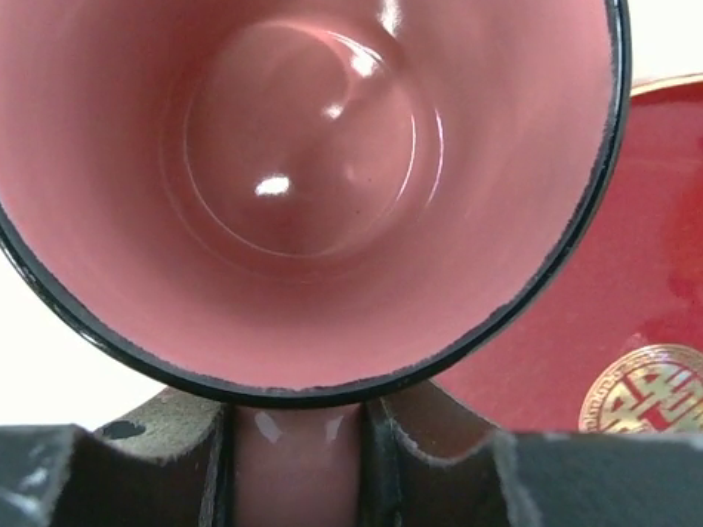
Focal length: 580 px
Input: Depth to the point at x=289, y=74, please. Measure in inches. Digits only.
Output: 5.0
Input: Work out how far the point at x=558, y=332 is from the camera's viewpoint. Measure in inches. Digits only.
Output: 10.1
Input: Is the point at x=342, y=175 at less than 10 inches from the camera? Write 1 for yes and 0 for no.
Output: 1
Input: What distance is the point at x=93, y=80 from the camera at (inches)? Digits only.
Output: 3.6
